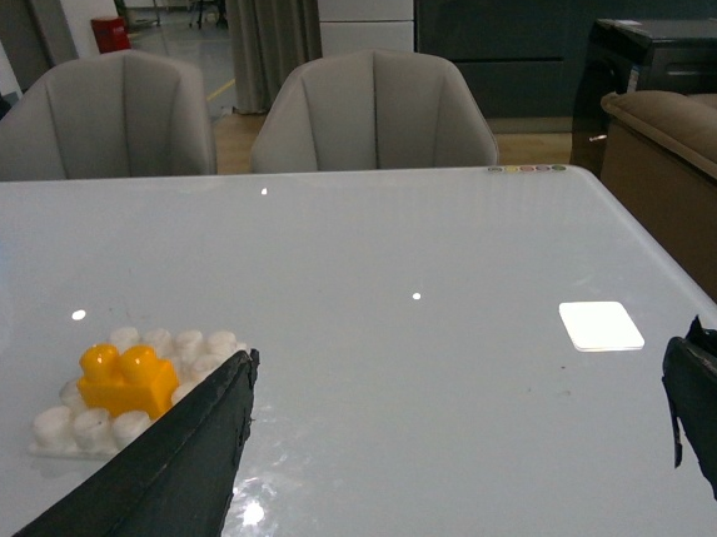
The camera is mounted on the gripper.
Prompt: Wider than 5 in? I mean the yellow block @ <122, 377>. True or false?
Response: false

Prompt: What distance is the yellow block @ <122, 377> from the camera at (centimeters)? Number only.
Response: 38

